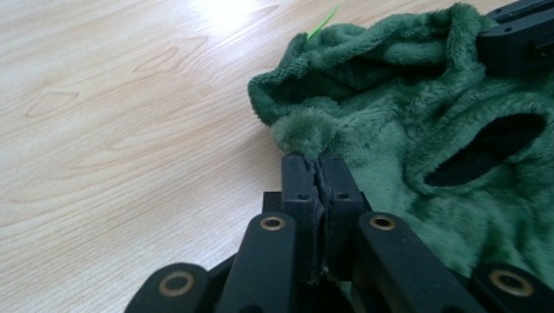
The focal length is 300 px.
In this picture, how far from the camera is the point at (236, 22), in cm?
About 24.4 centimeters
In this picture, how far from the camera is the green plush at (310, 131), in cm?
About 10.5 centimeters
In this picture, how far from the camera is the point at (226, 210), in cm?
About 16.8 centimeters
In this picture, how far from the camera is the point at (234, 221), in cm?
About 16.5 centimeters
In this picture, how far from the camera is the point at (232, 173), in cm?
About 17.9 centimeters
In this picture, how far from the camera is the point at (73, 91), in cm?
About 19.6 centimeters
